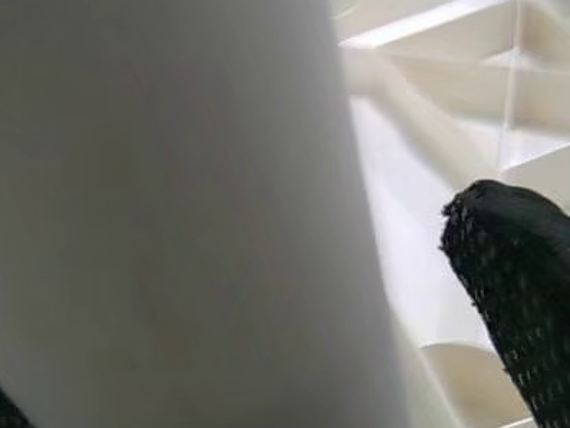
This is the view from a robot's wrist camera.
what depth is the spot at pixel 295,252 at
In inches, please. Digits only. 2.1
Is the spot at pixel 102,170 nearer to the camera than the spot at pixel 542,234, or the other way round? spot at pixel 102,170
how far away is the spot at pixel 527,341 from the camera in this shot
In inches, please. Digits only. 3.0
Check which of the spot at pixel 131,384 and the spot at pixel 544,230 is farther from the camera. spot at pixel 544,230
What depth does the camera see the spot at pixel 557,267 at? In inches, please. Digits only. 2.9
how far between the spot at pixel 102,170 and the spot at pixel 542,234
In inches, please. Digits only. 2.3
